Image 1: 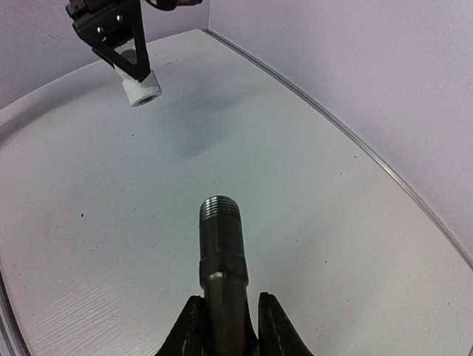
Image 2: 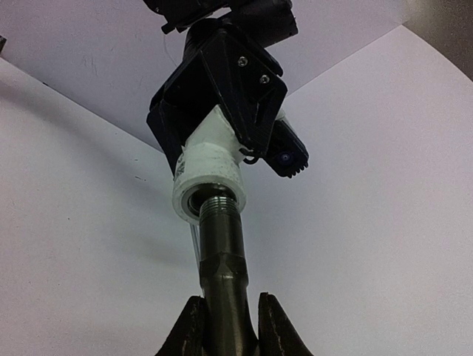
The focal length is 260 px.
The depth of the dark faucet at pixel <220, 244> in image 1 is four inches.
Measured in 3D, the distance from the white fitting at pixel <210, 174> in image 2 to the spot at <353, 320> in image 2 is twenty inches.
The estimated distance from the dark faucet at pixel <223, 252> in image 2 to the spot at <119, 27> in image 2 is twenty-four inches.
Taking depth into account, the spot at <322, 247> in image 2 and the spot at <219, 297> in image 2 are twenty-one inches apart.
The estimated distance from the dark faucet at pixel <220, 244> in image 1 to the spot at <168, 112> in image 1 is eighteen inches.
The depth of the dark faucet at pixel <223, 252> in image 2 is four inches.
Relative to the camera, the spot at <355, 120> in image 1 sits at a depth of twenty-one inches.
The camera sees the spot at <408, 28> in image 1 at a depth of thirteen inches.
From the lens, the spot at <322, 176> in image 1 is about eighteen inches away.
